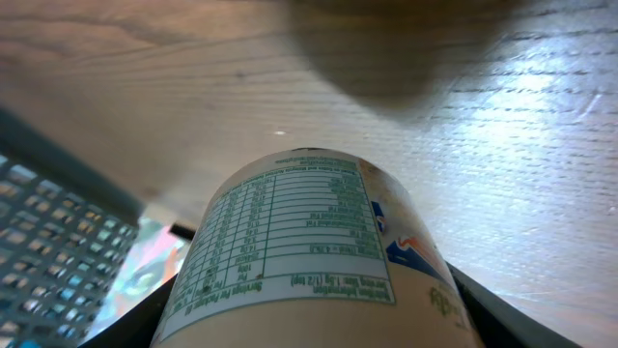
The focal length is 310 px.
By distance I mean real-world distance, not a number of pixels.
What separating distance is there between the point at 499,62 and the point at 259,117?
0.098 m

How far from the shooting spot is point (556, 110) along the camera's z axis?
8.3cm

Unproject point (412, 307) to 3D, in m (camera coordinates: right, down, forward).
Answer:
(0.017, 0.021, 0.049)

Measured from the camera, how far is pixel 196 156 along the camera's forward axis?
22.7 cm

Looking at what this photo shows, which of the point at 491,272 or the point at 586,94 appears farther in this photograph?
the point at 491,272

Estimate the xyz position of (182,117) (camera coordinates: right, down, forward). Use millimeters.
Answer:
(-72, -32, 181)

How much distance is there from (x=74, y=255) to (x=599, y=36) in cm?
58.4

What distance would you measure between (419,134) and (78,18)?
15.5cm

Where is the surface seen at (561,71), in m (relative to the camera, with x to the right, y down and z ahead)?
(0.061, -0.024, 0.074)

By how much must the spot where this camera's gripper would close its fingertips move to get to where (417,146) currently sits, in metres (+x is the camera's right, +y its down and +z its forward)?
(0.042, -0.045, 0.023)

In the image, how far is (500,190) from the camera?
4.74 inches

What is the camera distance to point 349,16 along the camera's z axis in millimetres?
85

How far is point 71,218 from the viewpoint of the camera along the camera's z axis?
446 millimetres

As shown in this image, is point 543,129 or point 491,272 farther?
point 491,272

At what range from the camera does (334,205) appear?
64 millimetres

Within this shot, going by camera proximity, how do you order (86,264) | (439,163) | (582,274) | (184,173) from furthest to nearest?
(86,264)
(184,173)
(582,274)
(439,163)

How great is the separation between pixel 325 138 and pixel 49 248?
0.475 meters

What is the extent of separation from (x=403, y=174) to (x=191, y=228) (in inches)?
18.92

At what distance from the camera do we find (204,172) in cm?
25.1

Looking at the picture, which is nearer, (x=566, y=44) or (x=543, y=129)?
(x=566, y=44)

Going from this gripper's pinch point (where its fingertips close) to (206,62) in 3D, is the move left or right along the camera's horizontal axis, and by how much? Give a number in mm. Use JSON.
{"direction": "left", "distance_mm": 41}

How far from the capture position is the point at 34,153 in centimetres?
39.3

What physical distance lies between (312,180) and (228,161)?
0.151 meters

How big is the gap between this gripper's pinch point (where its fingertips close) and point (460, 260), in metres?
0.137

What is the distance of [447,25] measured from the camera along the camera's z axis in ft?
0.248

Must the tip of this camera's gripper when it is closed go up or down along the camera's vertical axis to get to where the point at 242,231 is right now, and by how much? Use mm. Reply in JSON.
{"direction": "up", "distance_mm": 23}

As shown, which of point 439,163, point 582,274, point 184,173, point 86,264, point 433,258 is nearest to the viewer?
point 433,258
